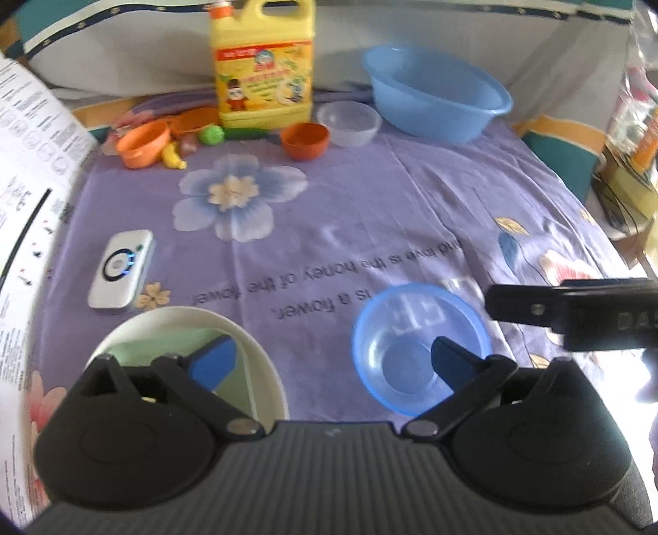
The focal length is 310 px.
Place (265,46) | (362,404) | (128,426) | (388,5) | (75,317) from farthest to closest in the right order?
(388,5), (265,46), (75,317), (362,404), (128,426)

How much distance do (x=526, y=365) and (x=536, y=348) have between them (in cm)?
2.5

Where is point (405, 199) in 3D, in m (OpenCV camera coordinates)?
(0.091, -0.081, 0.365)

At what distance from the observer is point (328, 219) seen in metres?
0.336

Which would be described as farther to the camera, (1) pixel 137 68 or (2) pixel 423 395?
(1) pixel 137 68

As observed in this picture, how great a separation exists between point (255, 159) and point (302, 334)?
0.880ft

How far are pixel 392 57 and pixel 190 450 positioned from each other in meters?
0.648

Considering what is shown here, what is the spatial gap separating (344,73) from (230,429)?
1.983 ft

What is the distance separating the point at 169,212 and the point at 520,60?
2.477 ft

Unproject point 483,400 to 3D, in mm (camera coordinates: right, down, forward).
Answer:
(41, 37, 70)

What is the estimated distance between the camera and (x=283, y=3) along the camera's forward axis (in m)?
0.377

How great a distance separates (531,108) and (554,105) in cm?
6.5

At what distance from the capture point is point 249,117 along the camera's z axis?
0.422m

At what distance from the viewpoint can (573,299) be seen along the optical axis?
9.7 centimetres

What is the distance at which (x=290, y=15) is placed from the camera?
1.064 ft

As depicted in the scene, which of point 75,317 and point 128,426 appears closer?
point 128,426

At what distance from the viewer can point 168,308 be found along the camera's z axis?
23.4 centimetres

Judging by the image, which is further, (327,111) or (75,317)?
(327,111)

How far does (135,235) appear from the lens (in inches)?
11.39

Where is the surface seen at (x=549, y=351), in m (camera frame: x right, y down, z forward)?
(0.221, 0.088, 0.244)

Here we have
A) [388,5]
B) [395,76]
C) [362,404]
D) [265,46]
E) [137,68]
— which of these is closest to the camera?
[362,404]

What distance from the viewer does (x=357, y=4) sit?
0.414 m

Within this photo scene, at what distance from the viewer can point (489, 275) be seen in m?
0.294
